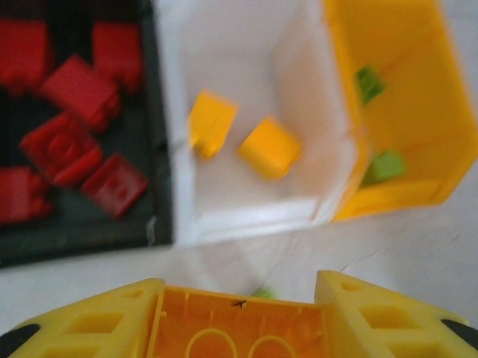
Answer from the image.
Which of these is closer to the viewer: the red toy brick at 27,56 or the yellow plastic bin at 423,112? I'd say the red toy brick.
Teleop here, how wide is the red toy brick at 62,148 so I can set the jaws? Just about 4 centimeters.
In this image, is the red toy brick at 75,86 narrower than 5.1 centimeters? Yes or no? yes
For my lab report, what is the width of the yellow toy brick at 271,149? It's about 4 centimeters across.
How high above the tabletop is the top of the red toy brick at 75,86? Its top is 4 centimeters up.
